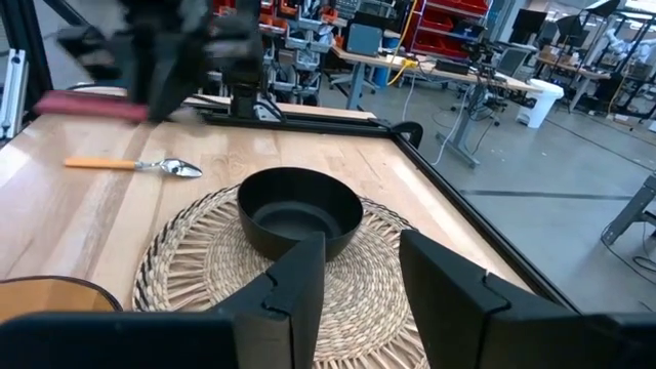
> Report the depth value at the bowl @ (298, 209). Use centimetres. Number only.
49.5
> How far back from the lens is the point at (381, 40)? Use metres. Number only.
2.484
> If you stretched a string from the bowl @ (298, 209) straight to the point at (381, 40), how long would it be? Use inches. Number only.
91.8
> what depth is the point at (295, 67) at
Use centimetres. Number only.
226.8
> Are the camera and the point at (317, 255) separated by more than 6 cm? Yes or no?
Yes.
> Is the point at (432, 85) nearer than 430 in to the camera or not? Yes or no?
Yes.
